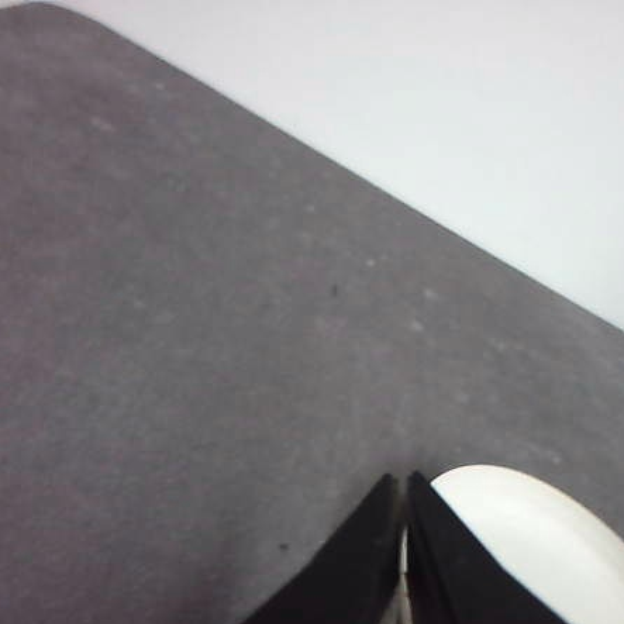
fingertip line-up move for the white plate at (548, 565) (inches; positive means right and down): (3.4, 7.5)
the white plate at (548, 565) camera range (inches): 15.1
